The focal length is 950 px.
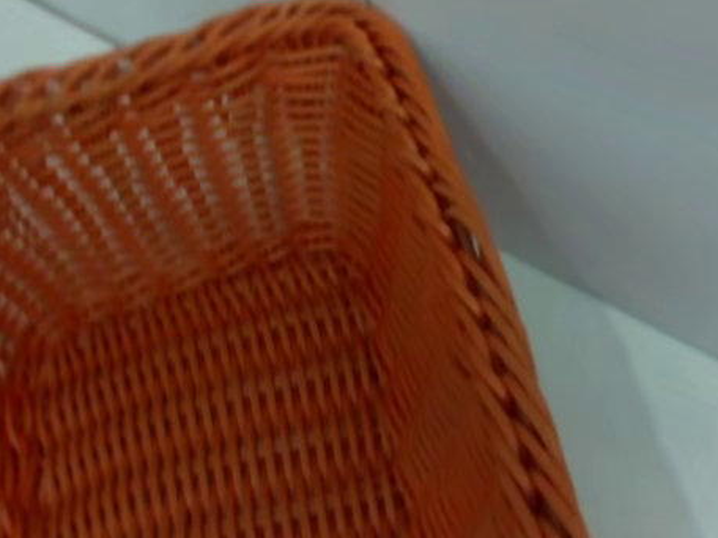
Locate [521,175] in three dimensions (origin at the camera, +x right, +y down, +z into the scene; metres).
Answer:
(0.057, -0.033, 0.337)

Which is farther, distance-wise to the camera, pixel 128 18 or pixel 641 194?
pixel 128 18

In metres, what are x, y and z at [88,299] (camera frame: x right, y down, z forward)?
(-0.113, 0.013, 0.401)

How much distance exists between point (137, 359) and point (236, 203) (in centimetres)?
7.8

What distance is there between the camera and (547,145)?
0.314 m

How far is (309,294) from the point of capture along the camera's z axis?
15.38 inches

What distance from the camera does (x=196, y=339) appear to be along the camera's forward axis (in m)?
0.392

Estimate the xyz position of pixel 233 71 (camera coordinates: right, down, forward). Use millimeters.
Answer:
(-43, -68, 333)

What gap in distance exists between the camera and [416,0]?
0.308 m

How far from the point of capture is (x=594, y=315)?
1.167 feet

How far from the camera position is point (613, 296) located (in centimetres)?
35.1

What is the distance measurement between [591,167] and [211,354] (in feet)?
0.557

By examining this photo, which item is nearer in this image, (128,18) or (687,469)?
(687,469)

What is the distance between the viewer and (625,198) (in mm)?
304

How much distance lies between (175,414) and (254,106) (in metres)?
0.124

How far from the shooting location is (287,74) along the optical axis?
0.337 m

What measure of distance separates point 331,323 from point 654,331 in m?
0.123

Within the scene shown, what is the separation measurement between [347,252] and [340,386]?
0.057m

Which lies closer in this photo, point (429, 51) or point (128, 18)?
point (429, 51)

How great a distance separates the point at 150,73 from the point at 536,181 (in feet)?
0.448

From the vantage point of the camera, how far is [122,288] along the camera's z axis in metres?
0.400
